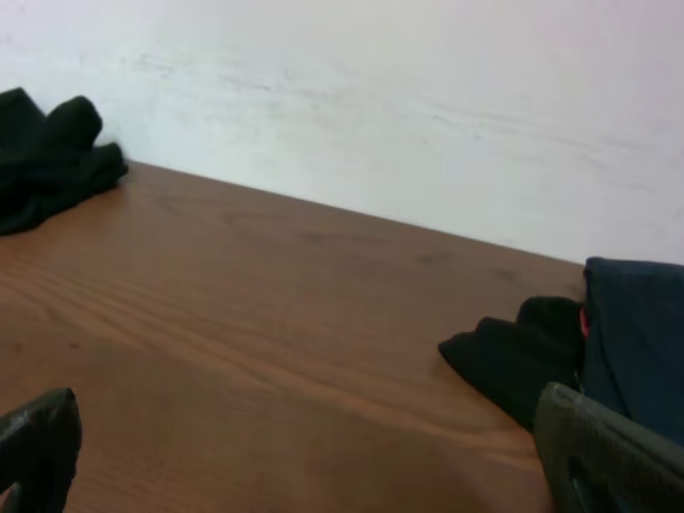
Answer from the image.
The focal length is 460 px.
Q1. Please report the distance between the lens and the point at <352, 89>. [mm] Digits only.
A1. 574

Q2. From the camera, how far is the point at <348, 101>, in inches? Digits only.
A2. 22.9

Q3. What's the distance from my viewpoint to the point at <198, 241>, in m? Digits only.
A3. 0.501

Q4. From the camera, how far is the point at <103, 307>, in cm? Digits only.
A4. 38.0

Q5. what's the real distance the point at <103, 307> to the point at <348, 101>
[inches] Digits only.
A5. 14.8

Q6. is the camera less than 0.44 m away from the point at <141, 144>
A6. No

